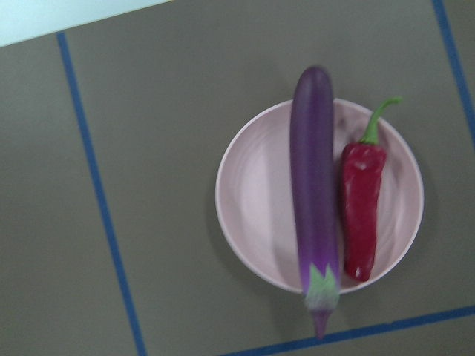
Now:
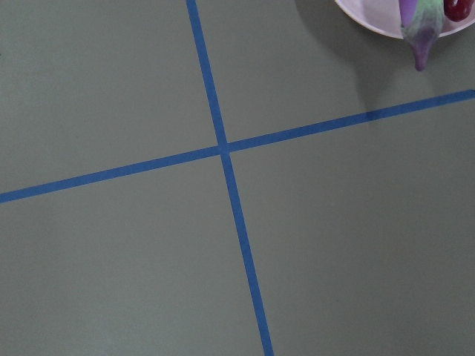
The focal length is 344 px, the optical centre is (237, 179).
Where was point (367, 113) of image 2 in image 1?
[284, 344]
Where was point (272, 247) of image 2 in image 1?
out of view
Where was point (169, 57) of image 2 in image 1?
[94, 285]
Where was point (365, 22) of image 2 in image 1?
[270, 278]
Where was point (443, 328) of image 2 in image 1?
out of view
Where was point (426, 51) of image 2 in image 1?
[322, 325]
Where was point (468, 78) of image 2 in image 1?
[384, 312]
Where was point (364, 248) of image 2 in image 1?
out of view
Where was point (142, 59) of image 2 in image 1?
[69, 287]
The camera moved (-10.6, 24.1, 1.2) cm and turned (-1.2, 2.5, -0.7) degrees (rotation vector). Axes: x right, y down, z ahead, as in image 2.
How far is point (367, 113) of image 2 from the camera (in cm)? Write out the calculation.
In image 1: (284, 344)
Lens distortion: small
With the camera's turn undone = (284, 344) rotated by (1.2, -2.5, 0.7) degrees = (266, 335)
Shift in y = 335 - 113 = 222 px
Pixels from centre = 335 - 179 = 156 px
Depth = (focal length × move down - pixels from centre × move ahead) / shift = (344 × 24.1 - 156 × 1.2) / 222 = (8290.4 - 187.2) / 222 = 8103.2 / 222 = 36.5 cm
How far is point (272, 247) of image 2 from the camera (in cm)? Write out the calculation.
In image 1: out of view, so can't triangulate
Depth by eye ≈ 37.3 cm
